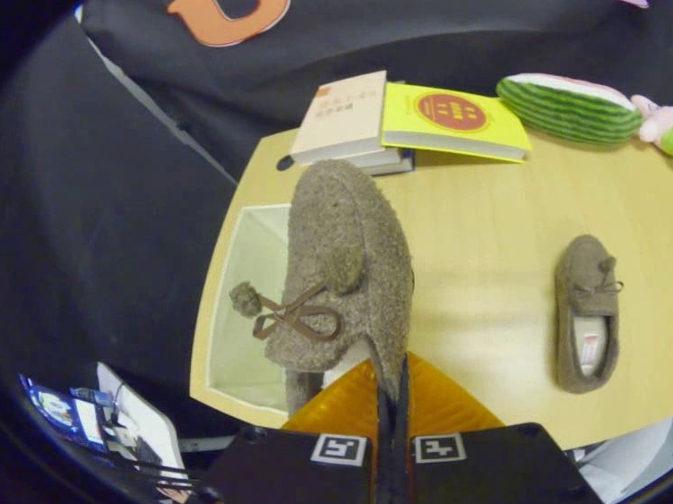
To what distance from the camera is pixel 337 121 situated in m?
0.475

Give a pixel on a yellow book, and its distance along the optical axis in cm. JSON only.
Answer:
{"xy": [452, 122], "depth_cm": 41.5}

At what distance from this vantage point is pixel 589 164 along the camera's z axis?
1.147ft

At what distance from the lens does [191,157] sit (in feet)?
2.833

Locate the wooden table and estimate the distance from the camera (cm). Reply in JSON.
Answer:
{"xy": [489, 272], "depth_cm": 36.5}

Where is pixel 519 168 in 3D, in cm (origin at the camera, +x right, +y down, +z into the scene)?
(31.6, -16.9, 41.3)

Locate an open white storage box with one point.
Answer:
(247, 317)

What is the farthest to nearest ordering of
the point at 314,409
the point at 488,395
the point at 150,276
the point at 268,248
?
the point at 150,276 → the point at 268,248 → the point at 488,395 → the point at 314,409

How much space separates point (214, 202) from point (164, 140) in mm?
337

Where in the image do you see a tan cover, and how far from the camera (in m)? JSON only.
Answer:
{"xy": [343, 118], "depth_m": 0.472}

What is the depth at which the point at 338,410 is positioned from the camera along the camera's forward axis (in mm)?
90

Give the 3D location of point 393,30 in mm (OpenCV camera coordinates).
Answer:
(96, -577, 454)

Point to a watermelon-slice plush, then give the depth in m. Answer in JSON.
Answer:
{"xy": [570, 108], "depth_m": 0.306}

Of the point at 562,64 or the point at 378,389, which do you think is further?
the point at 562,64

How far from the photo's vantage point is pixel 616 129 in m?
0.271

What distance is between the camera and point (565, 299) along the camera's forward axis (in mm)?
251

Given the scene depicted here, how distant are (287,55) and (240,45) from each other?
5.90 inches

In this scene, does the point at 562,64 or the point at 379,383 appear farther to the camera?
the point at 562,64

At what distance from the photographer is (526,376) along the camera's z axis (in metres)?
0.275

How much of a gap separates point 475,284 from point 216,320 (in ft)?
1.128

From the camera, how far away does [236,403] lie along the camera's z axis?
0.427 meters

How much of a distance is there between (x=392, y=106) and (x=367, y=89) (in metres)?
0.113

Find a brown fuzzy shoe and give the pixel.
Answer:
(346, 272)
